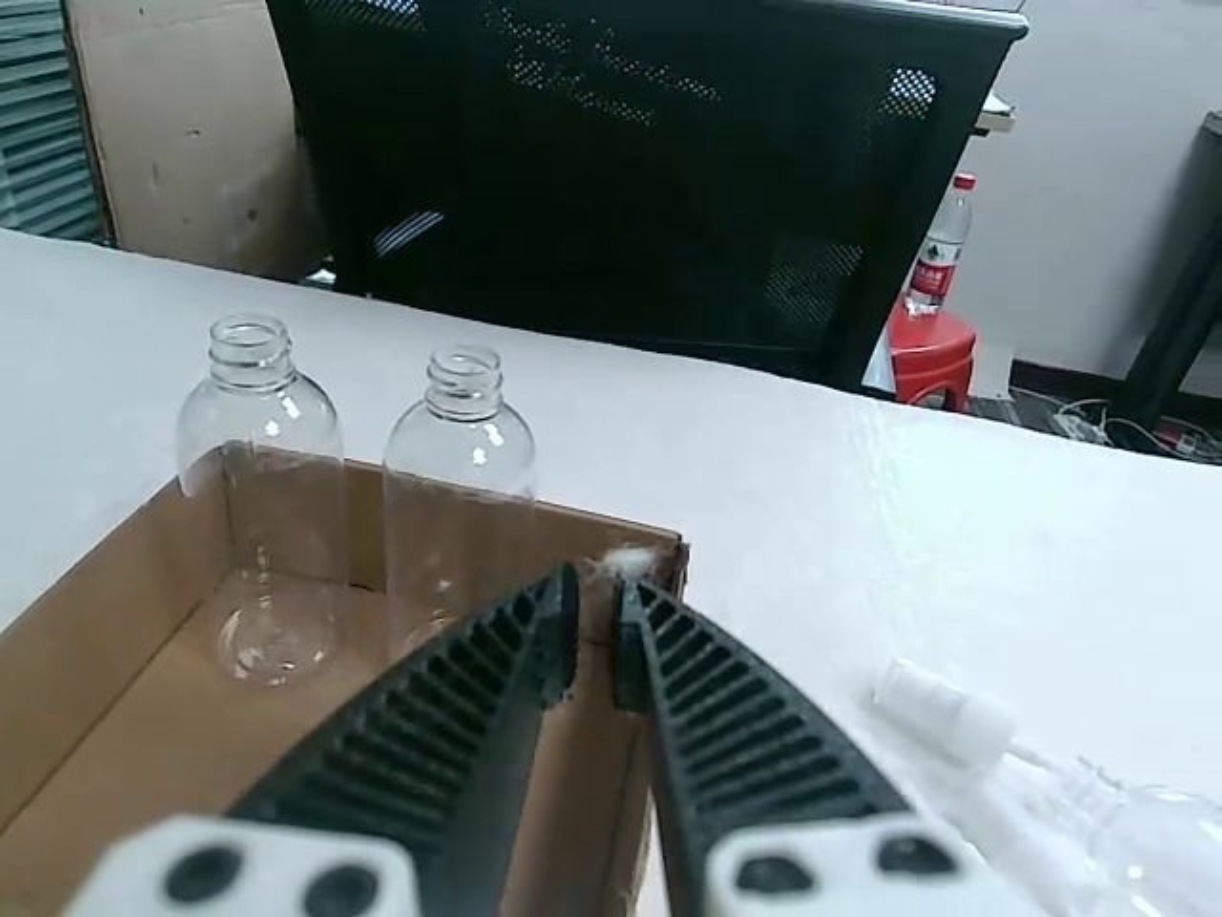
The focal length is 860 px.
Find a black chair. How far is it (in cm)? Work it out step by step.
Position in the image: (629, 172)
Endpoints: (317, 194), (942, 194)
Span in the image = 942 - 317 = 625 px
Actual span: about 48.5 cm
Distance from the camera = focal length * actual span / span in the image = 860 * 48.5 / 625 = 66.7 cm
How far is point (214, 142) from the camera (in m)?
1.567
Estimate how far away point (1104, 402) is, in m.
2.329
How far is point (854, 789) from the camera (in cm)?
8.8
